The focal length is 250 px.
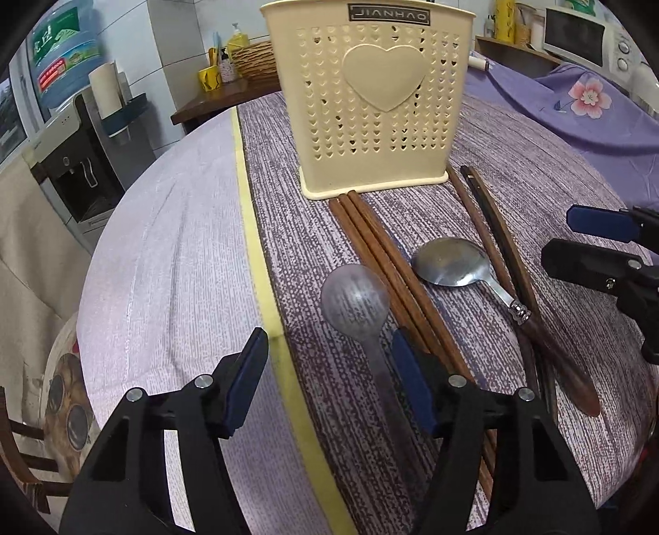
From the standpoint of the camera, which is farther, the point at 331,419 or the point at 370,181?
the point at 370,181

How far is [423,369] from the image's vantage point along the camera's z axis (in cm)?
8.2

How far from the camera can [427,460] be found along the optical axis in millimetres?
84

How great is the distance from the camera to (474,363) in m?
0.11

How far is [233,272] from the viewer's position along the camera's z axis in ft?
0.53

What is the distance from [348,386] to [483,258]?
108 millimetres

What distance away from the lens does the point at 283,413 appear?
106 millimetres

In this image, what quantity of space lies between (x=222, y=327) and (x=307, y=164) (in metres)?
0.13

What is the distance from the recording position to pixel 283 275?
157 mm

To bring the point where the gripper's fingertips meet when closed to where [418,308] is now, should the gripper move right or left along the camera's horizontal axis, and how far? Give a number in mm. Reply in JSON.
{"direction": "right", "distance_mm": 48}

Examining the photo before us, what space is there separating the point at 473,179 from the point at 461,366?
0.17 metres

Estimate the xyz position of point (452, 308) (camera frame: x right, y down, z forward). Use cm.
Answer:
(7.0, 2.4, 13.1)

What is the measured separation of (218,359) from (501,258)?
0.19 meters

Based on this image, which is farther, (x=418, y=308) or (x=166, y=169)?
(x=166, y=169)

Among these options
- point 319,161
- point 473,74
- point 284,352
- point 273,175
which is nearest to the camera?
point 284,352

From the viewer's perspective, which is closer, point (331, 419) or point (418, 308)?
point (331, 419)

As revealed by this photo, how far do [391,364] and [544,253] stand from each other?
3.67 inches

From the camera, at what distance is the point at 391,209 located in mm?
185

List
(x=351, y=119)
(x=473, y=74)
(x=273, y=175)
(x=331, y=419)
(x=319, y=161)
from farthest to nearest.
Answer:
1. (x=473, y=74)
2. (x=273, y=175)
3. (x=319, y=161)
4. (x=351, y=119)
5. (x=331, y=419)

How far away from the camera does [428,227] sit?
0.17 metres

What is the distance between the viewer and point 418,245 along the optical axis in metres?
0.16

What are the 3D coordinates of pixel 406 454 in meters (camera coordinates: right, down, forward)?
(0.035, 0.086, 0.088)

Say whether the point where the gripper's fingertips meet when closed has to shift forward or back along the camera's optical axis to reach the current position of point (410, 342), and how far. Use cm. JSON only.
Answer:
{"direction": "back", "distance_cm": 2.9}

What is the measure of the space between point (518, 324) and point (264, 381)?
139mm

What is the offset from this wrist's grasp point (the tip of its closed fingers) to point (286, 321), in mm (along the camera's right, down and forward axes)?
(-23, -4, 7)

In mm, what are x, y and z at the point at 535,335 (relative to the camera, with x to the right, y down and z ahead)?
(111, 37, 100)

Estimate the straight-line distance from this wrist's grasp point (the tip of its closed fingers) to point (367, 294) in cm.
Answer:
2.8
